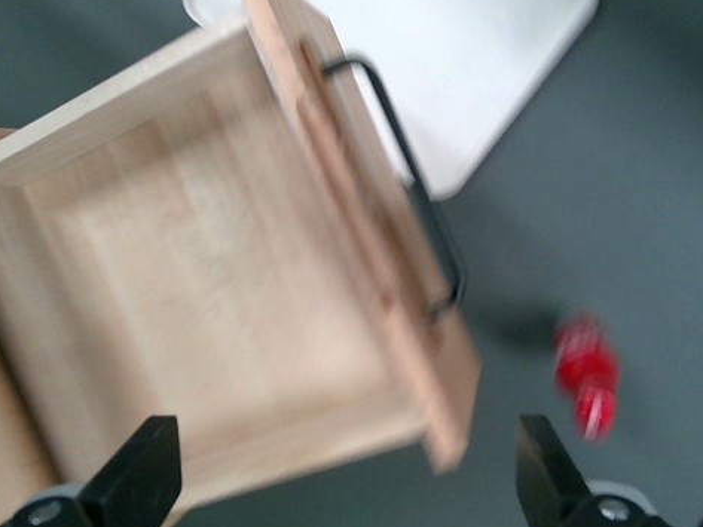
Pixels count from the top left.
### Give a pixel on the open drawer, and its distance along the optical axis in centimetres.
(210,288), 40.3 cm

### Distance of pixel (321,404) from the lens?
38.9 cm

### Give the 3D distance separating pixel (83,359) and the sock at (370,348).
The camera can't see the sock from here.

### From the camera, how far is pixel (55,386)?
42.1 cm

